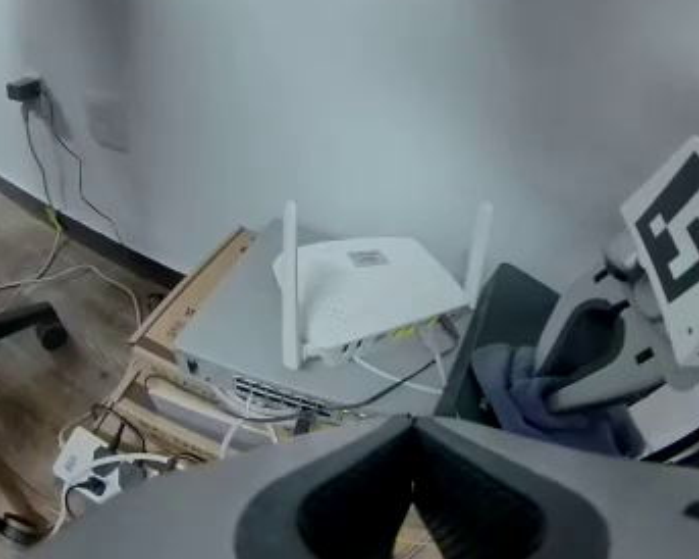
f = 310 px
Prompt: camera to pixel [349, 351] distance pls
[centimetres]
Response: 25.4 cm

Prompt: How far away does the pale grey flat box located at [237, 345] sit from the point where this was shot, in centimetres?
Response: 25.5 cm

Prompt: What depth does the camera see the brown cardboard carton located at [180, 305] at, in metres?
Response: 0.335 m

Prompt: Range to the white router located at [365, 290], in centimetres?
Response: 28.3 cm

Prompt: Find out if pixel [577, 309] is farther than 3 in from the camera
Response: yes

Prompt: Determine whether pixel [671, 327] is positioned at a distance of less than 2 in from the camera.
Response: no

